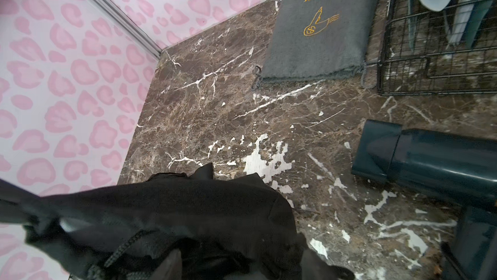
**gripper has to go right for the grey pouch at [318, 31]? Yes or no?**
yes

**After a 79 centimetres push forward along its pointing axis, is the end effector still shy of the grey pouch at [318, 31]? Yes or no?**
no

